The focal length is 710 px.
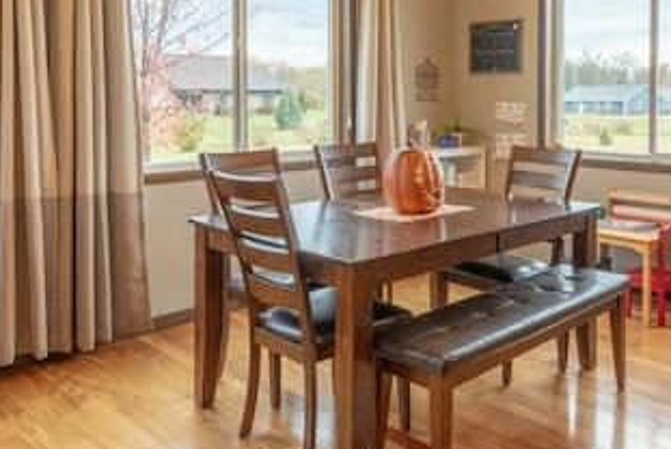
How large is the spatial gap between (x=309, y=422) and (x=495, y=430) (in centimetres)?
72

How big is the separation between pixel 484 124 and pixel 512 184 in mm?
1633

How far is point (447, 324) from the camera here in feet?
7.50

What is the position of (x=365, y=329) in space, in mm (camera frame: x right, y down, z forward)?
(97, 303, 2117)

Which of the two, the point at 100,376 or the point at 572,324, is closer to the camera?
the point at 572,324

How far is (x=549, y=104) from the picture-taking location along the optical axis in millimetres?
4423

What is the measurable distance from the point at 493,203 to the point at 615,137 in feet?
5.64

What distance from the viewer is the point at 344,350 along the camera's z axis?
211 centimetres

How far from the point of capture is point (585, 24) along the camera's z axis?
423cm

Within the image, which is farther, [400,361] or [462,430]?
[462,430]

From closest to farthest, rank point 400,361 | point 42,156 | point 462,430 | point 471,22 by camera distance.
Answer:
point 400,361, point 462,430, point 42,156, point 471,22

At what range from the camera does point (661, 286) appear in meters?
3.60

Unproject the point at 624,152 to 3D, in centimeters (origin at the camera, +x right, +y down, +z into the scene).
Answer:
(177, -44, 413)

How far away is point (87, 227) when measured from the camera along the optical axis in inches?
133

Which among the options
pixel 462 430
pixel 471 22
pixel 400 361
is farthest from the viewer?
pixel 471 22

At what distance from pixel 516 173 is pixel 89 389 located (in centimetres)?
204

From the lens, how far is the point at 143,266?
3634mm

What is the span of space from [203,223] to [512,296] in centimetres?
115

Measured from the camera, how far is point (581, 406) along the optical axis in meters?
2.70

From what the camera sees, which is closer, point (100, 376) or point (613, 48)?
point (100, 376)

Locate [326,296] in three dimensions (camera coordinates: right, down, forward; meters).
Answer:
(-0.02, 0.25, 2.55)

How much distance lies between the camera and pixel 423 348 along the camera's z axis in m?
2.10

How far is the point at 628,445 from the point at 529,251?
2.33 meters
